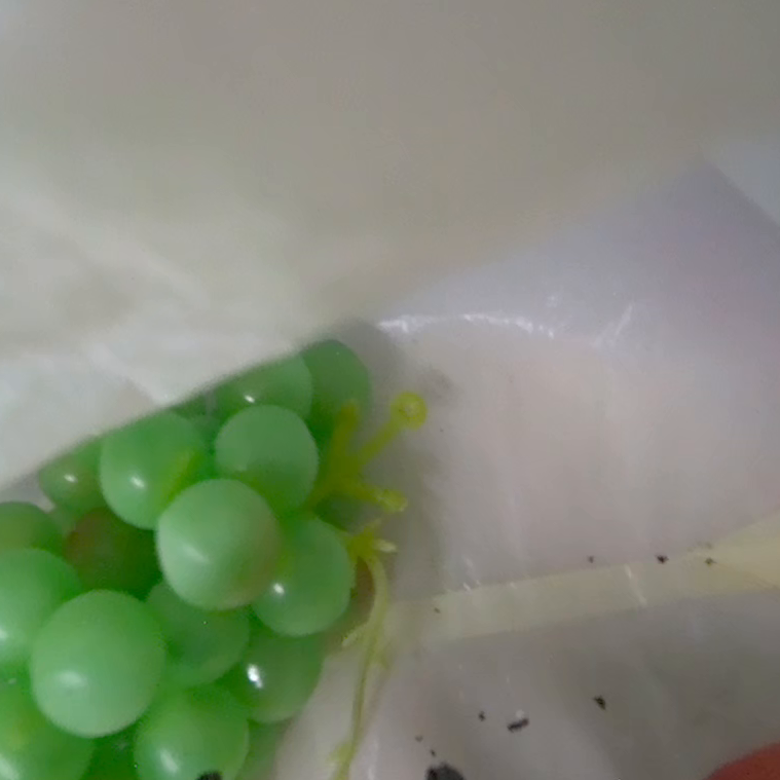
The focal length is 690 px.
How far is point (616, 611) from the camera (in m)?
0.13
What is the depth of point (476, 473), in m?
0.15
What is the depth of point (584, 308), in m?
0.15
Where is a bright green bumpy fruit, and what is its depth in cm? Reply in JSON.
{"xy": [214, 529], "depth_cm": 10.4}
